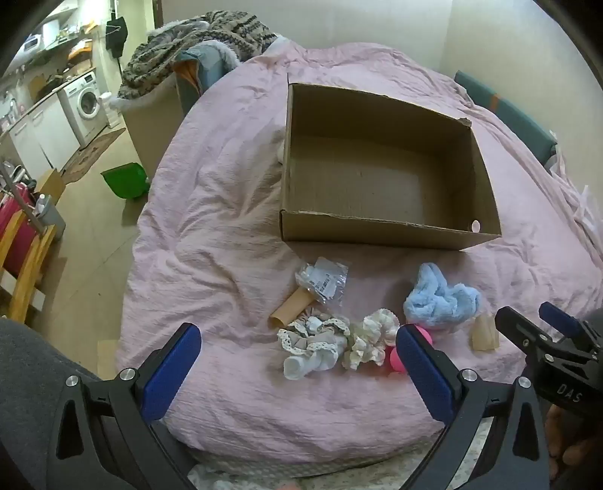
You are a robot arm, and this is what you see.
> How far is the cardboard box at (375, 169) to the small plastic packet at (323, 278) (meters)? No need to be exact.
My estimate is 0.20 m.
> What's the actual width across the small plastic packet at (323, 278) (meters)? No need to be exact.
0.05 m
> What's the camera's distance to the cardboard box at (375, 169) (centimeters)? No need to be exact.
It's roughly 33 cm from the lens.
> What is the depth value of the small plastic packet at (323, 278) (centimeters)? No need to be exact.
I'd estimate 24 cm.
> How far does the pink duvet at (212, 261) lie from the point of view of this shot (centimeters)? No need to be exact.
Roughly 26 cm.
